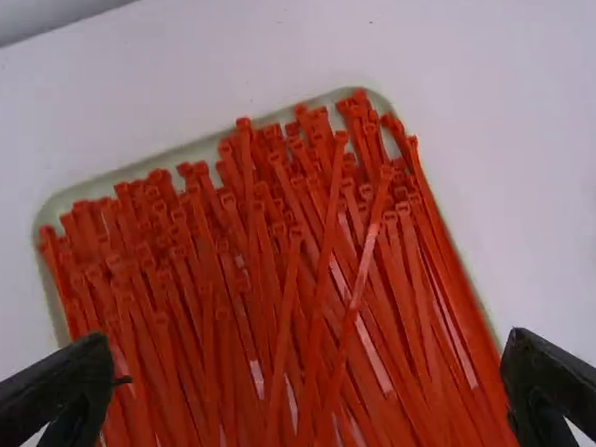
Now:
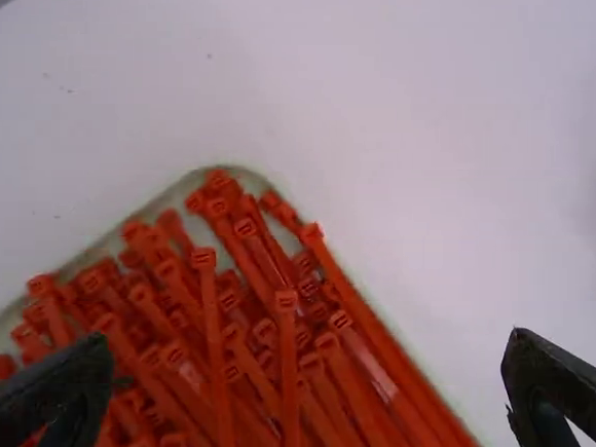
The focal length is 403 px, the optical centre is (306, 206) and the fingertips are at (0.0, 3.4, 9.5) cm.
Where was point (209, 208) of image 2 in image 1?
[351, 109]
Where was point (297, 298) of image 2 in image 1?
[392, 174]
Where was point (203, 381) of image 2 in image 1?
[322, 205]
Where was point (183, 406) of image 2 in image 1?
[306, 216]
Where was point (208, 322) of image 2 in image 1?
[334, 174]
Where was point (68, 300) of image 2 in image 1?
[255, 138]
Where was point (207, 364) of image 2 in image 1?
[327, 197]
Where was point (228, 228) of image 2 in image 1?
[359, 126]
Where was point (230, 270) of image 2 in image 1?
[352, 153]
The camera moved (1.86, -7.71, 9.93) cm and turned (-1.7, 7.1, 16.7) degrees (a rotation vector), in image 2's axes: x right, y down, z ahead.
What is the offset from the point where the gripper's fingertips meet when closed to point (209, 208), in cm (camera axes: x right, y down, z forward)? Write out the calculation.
Match in image 1: (351, 109)
Lens distortion: small
Corrected for the turn = (351, 109) rotated by (1.7, -7.1, -16.7) degrees = (270, 95)
Parallax in y = 95 - 208 = -113 px
Pixels from centre = 95 - 206 = -111 px
Depth = (focal length * move down - pixels from centre * move ahead) / parallax = (403 * (-7.71) - (-111) * 9.93) / (-113) = (-3107.13 - (-1102.23)) / (-113) = -2004.9 / (-113) = 17.7 cm
Right of the camera = (x - centre x) * depth / focal length = (209 - 306) * 17.7 / 403 = -4.3 cm
Down from the camera = (y - centre y) * depth / focal length = (208 - 206) * 17.7 / 403 = 0.1 cm
From the fingertips = (right, down, depth) - fingertips = (-4.3, 0.1, 17.7) - (0.0, 3.4, 9.5) = (-4.3, -3.3, 8.2) cm
Would the fingertips close on that exact spot? no
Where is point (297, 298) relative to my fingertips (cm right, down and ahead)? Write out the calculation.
Match in image 1: (392, 174)
Lens distortion: small
Corrected for the turn = (392, 174) rotated by (1.7, -7.1, -16.7) degrees = (327, 147)
Parallax in y = 147 - 298 = -151 px
Pixels from centre = 147 - 206 = -59 px
Depth = (focal length * move down - pixels from centre * move ahead) / parallax = (403 * (-7.71) - (-59) * 9.93) / (-151) = (-3107.13 - (-585.87)) / (-151) = -2521.26 / (-151) = 16.7 cm
Right of the camera = (x - centre x) * depth / focal length = (297 - 306) * 16.7 / 403 = -0.4 cm
Down from the camera = (y - centre y) * depth / focal length = (298 - 206) * 16.7 / 403 = 3.8 cm
From the fingertips = (right, down, depth) - fingertips = (-0.4, 3.8, 16.7) - (0.0, 3.4, 9.5) = (-0.4, 0.4, 7.2) cm
Would the fingertips close on that exact spot? no
